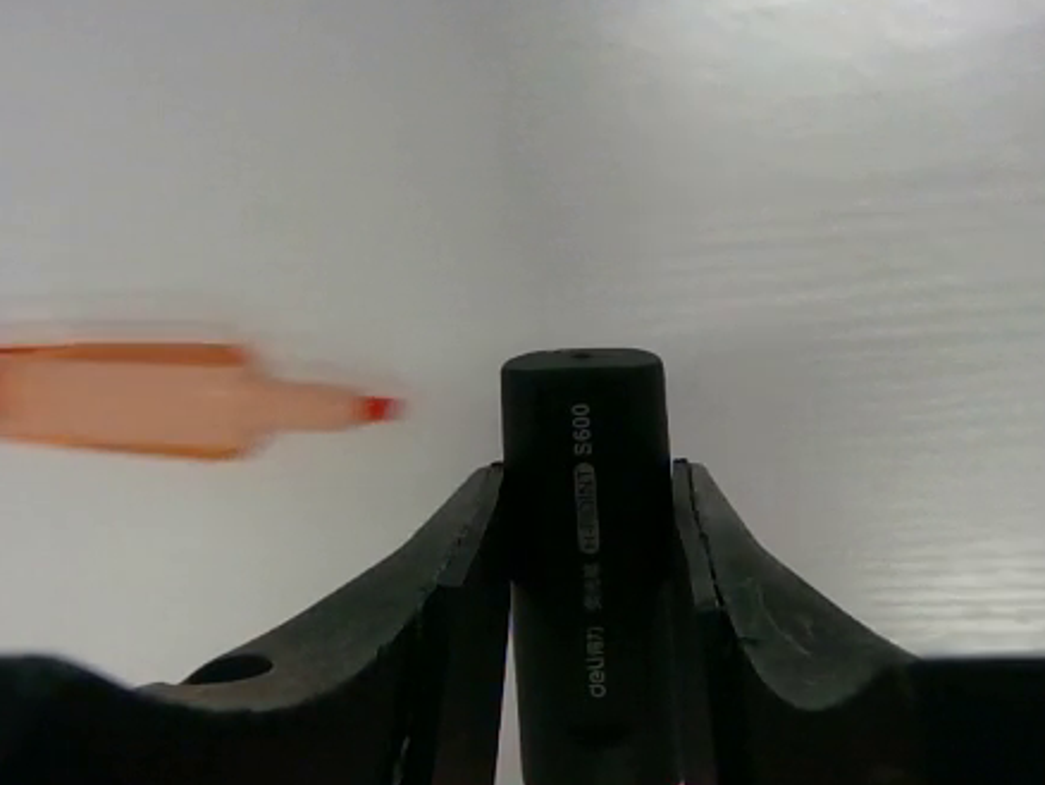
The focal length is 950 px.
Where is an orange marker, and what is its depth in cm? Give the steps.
Pixel: (170, 399)
Edges: (154, 453), (157, 343)
Size in pixels = √((157 - 154)² + (453 - 343)²) = 110 px
Physical size ≈ 2.8 cm
Depth = focal length × physical size / size in pixels = 950 × 2.8 / 110 = 24.2 cm
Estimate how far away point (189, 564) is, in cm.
24.0
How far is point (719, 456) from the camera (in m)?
0.219
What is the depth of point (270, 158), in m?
0.222
